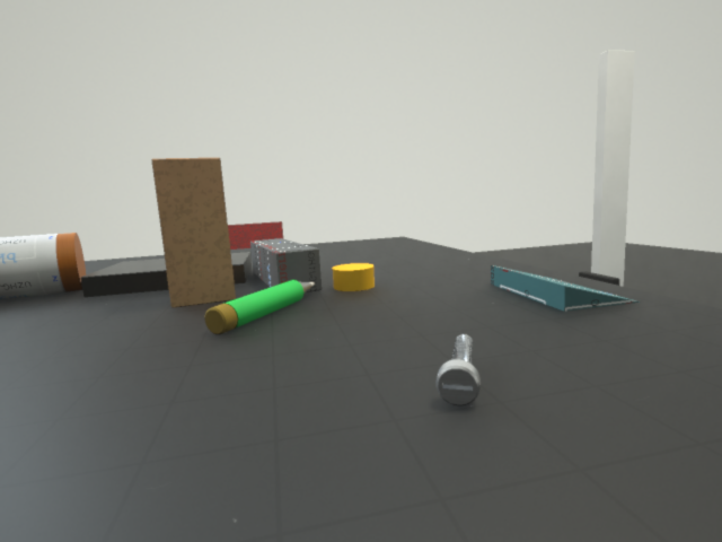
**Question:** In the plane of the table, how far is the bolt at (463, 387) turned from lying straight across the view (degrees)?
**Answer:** 73 degrees

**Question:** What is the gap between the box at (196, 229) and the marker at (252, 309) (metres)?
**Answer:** 0.04 meters

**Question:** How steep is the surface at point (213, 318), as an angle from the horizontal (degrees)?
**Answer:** 90 degrees

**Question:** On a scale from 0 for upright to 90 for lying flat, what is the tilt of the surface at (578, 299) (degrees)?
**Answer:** 0 degrees

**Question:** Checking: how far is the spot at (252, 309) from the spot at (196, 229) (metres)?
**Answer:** 0.10 meters

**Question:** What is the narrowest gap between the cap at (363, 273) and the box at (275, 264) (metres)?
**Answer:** 0.01 meters

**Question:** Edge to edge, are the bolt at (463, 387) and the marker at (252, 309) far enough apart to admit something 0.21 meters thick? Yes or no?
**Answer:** no

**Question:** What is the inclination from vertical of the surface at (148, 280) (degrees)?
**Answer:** 0 degrees

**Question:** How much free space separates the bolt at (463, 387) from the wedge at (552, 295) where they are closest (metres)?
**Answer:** 0.10 meters

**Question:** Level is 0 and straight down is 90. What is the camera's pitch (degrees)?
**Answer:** 10 degrees

